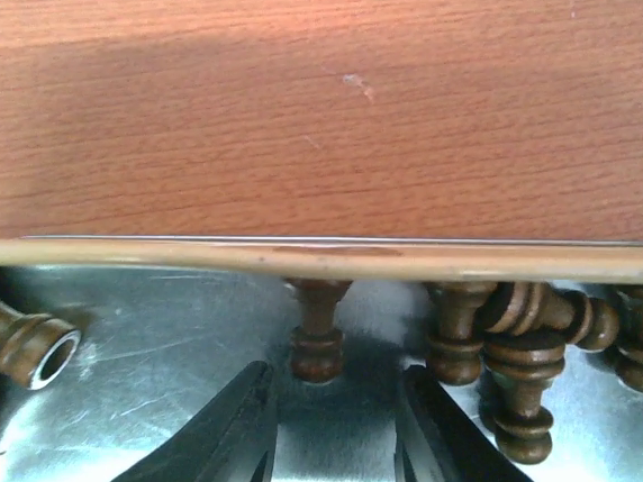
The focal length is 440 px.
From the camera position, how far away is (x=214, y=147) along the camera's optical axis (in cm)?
10.3

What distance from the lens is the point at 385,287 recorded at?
3.94 inches

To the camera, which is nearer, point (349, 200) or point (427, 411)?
point (427, 411)

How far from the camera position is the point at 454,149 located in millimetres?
101

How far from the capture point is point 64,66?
0.343 ft

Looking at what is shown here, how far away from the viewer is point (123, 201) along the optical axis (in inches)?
4.10

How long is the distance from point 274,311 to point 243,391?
0.028 meters

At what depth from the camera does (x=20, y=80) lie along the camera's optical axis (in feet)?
0.344

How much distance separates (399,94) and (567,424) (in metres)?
0.085

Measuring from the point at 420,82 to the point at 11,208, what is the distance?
0.332ft

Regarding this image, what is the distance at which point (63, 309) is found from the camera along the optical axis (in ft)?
0.335

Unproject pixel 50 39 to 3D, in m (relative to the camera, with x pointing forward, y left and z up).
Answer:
(0.104, 0.064, 0.048)

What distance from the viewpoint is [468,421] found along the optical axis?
0.066m

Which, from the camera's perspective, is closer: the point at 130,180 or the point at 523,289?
the point at 523,289

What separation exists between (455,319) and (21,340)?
86 millimetres

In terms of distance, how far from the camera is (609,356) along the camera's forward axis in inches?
3.77

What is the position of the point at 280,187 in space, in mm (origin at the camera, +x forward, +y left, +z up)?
(103, 9, 13)

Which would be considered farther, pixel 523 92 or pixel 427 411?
pixel 523 92

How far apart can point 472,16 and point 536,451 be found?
97mm

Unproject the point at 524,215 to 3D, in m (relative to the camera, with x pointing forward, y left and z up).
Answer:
(0.100, -0.047, 0.006)

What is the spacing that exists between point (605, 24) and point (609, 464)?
102 millimetres
